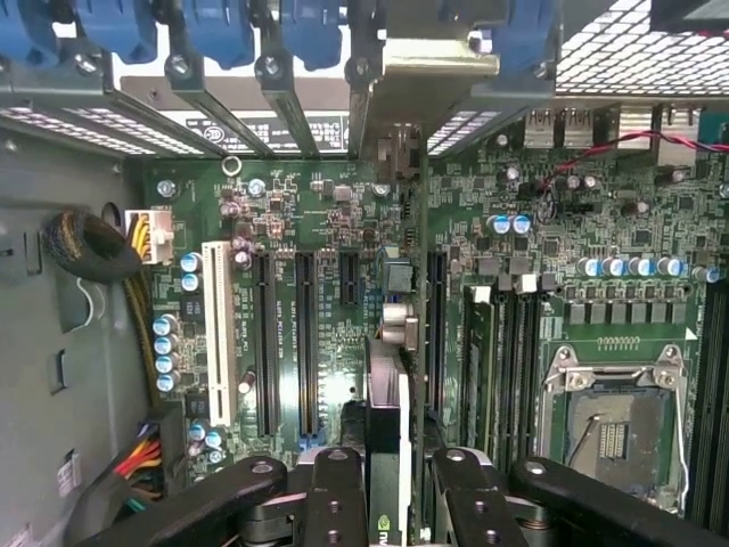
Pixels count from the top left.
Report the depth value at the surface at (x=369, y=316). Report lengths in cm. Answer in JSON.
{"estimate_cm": 22}
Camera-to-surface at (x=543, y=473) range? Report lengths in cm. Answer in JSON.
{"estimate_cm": 10}
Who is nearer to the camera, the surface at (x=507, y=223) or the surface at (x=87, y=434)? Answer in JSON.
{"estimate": "surface at (x=87, y=434)"}
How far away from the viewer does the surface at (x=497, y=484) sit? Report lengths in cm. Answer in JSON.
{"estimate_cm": 9}
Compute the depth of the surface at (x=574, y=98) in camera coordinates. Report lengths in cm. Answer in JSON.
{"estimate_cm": 18}
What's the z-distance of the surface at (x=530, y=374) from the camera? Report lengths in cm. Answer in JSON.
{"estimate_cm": 22}
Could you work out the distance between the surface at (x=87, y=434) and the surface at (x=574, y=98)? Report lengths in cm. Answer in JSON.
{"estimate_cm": 23}
